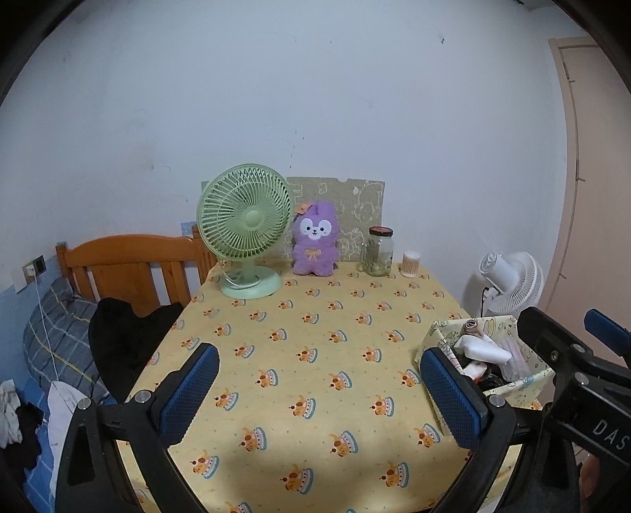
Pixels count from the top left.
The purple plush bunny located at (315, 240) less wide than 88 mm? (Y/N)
N
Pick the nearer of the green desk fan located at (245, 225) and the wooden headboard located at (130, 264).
The green desk fan
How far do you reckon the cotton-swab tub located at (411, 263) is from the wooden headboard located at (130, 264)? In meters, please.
1.028 m
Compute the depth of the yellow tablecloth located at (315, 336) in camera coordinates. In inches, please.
18.6 in
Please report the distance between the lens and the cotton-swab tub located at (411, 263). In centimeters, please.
71.9 cm
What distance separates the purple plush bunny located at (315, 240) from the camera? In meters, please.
0.694 m
